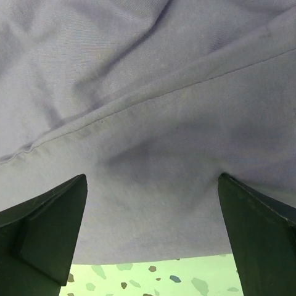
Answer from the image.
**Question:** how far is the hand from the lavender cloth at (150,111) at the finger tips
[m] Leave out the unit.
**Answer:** 0.042

